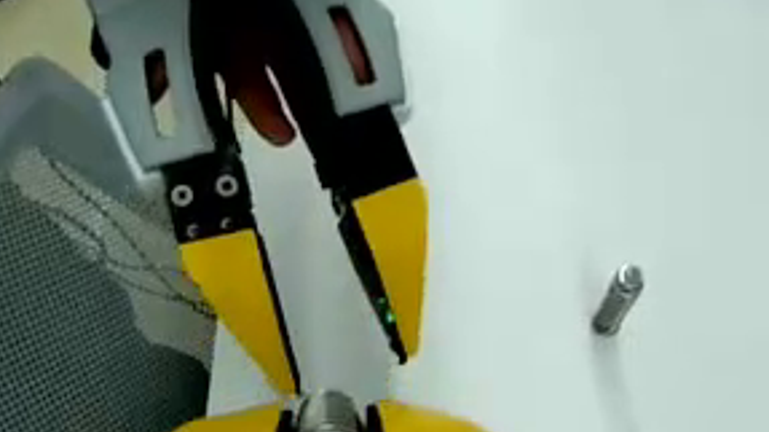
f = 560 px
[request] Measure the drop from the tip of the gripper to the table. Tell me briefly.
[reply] The drop is 15.2 cm.
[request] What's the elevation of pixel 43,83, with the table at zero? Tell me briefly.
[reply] Its height is 13.2 cm.
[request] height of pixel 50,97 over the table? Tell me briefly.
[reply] Its height is 12.5 cm.
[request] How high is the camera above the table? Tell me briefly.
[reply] The camera is at 28.5 cm.
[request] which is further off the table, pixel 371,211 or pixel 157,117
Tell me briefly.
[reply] Pixel 157,117 is higher.
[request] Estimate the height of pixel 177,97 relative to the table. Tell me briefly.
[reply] It's 19.2 cm up.
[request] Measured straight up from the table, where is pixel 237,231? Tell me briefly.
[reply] It's 17.0 cm up.
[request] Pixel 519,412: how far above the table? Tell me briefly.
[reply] Its height is 0.0 cm.
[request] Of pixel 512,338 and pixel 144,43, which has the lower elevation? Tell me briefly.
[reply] Pixel 512,338 is lower.
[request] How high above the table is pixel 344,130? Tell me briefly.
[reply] It's 17.4 cm up.
